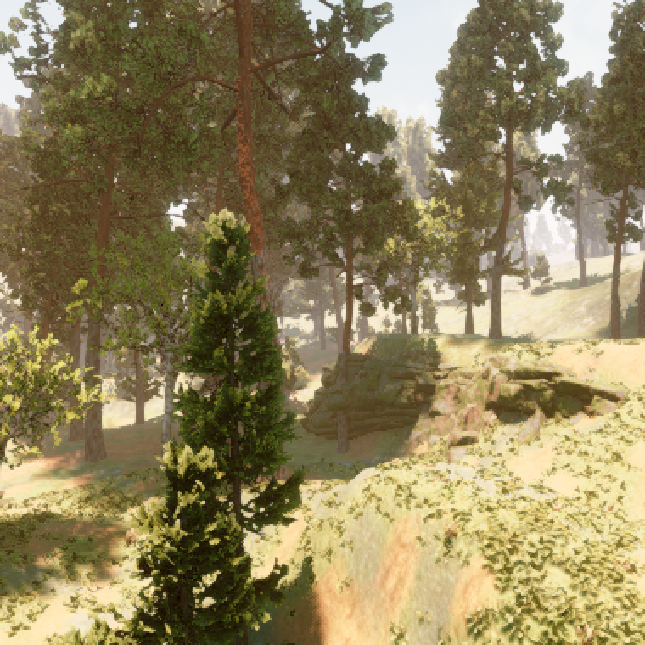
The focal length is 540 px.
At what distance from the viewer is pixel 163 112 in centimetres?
3748

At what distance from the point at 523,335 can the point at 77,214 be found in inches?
1813

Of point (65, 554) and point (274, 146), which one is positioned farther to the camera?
point (274, 146)

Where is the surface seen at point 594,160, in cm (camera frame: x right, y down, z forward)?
(1944, -1164, 3750)

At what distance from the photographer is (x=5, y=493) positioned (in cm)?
3552

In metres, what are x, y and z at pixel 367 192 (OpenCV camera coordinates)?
(3.31, -9.53, 38.64)

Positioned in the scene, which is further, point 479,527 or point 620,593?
point 479,527

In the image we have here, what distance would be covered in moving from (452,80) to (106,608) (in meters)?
40.8

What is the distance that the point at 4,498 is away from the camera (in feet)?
114

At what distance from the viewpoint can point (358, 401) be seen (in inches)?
1603

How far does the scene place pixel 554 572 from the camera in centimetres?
1717

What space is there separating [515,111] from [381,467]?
28187 mm

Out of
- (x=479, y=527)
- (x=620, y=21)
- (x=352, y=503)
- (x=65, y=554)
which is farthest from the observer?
(x=620, y=21)

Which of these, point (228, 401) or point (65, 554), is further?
point (65, 554)

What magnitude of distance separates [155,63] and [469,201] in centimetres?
3265

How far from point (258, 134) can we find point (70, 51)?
14174mm

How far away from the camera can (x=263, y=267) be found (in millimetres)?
32206

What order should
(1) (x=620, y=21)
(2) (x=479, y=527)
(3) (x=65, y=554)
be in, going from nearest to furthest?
(2) (x=479, y=527), (3) (x=65, y=554), (1) (x=620, y=21)

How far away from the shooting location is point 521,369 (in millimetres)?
31591

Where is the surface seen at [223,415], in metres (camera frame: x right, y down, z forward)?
(-3.45, 3.15, 19.43)

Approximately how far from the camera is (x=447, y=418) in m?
36.5

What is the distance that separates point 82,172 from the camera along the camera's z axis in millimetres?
40821

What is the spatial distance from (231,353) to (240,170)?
1607 cm
